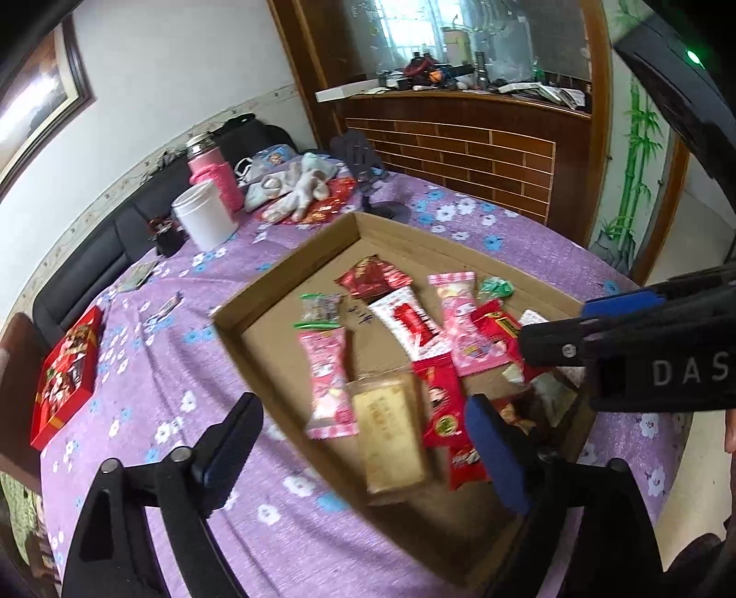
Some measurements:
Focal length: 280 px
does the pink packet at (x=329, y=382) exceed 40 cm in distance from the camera no
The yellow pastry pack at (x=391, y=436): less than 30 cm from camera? yes
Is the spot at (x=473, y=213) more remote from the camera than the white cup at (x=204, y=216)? no
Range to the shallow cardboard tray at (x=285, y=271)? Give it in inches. 11.5 in
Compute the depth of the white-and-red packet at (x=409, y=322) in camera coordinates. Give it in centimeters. 22.2 cm
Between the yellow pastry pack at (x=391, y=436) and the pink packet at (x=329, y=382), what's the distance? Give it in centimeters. 6.3 cm
